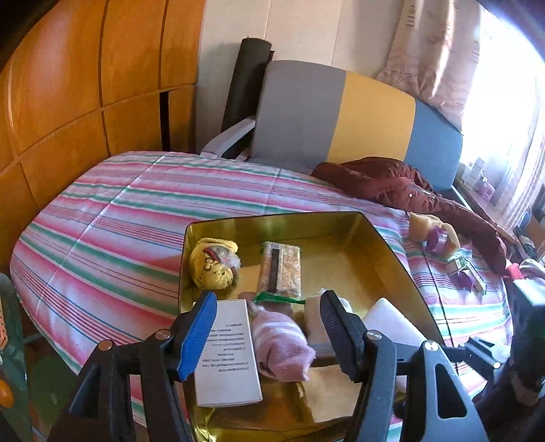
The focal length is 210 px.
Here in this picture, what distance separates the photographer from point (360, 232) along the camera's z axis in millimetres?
320

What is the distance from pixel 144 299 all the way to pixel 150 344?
0.642 feet

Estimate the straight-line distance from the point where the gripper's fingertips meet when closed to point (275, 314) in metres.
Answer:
0.07

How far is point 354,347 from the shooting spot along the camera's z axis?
2.69 inches

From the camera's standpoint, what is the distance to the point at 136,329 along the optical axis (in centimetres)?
19.1

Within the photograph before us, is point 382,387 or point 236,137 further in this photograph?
point 236,137

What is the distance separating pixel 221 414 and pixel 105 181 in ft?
1.78

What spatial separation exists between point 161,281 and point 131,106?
2.754ft

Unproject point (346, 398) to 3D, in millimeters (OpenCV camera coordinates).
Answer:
(70, 144, 135)

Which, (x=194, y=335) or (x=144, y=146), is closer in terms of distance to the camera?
(x=194, y=335)

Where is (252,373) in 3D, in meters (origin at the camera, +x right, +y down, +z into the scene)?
(-0.011, 0.103, 0.135)

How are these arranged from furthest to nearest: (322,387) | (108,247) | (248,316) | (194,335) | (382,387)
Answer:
(108,247) > (248,316) > (322,387) > (194,335) > (382,387)

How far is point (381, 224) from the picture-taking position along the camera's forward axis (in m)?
0.39

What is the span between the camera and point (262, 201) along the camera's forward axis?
391mm

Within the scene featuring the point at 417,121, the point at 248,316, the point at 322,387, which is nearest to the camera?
the point at 322,387

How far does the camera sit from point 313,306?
8.08 inches

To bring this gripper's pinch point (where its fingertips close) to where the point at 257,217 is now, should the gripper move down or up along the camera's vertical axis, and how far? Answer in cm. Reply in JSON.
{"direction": "up", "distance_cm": 6.2}

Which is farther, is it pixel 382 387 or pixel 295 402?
pixel 295 402

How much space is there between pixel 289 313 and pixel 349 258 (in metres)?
0.15

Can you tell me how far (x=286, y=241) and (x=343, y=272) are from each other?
0.10 meters

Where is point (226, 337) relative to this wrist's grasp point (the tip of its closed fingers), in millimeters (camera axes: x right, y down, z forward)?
(-34, 47, 24)

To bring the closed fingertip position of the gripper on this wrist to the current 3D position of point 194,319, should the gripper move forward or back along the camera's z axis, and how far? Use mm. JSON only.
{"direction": "back", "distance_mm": 44}

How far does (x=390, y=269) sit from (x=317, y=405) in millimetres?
209

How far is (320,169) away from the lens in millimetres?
492

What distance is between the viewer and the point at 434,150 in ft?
2.40

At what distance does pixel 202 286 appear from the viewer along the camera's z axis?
227 millimetres

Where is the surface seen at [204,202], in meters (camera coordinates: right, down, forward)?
(-0.116, -0.064, 0.371)
